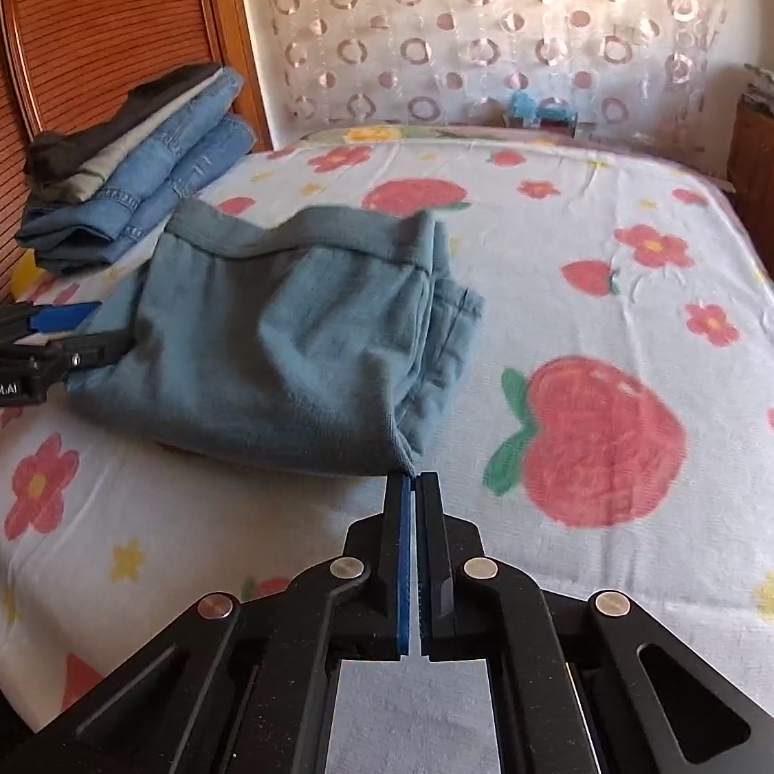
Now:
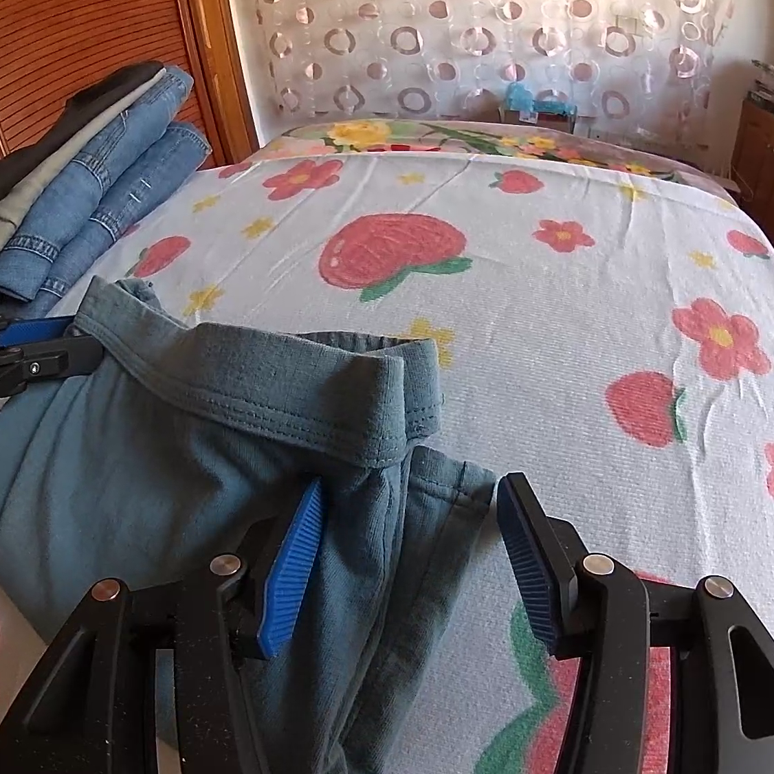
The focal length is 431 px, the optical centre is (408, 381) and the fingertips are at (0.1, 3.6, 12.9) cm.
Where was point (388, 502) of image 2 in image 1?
[420, 294]
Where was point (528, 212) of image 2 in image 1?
[513, 176]
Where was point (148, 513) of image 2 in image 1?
[247, 339]
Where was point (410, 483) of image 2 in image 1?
[434, 293]
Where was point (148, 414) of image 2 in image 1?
[246, 276]
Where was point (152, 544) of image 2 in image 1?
[245, 356]
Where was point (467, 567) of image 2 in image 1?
[469, 342]
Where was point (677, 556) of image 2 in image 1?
[616, 352]
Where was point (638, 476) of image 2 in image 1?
[585, 309]
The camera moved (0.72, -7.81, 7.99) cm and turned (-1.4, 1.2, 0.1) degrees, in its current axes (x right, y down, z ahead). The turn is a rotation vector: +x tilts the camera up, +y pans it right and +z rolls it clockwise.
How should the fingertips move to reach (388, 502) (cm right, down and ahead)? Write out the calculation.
Same point in image 1: (420, 294)
Lens distortion: small
Corrected for the turn = (420, 294) rotated by (1.4, -1.2, -0.1) degrees = (411, 283)
Shift in y = 283 - 502 = -219 px
Pixels from centre = 283 - 381 = -98 px
Depth = (focal length × move down - pixels from centre × move ahead) / shift = (431 × (-7.81) - (-98) × 7.99) / (-219) = (-3366.11 - (-783.02)) / (-219) = -2583.09 / (-219) = 11.8 cm
Right of the camera = (x - centre x) × depth / focal length = (388 - 408) × 11.8 / 431 = -0.5 cm
Down from the camera = (y - centre y) × depth / focal length = (502 - 381) × 11.8 / 431 = 3.3 cm
From the fingertips = (right, down, depth) - fingertips = (-0.5, 3.3, 11.8) - (0.1, 3.6, 12.9) = (-0.6, -0.3, -1.1) cm
Between the fingers? yes
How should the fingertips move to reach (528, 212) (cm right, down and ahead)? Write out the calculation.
Same point in image 1: (513, 176)
Lens distortion: too large to triangulate
Depth ≈ 25.1 cm
Right of the camera ≈ 7.6 cm
Down from the camera ≈ -10.7 cm
From the fingertips = (right, down, depth) - fingertips = (7.6, -10.7, 25.1) - (0.1, 3.6, 12.9) = (7.5, -14.3, 12.2) cm
Between the fingers? no
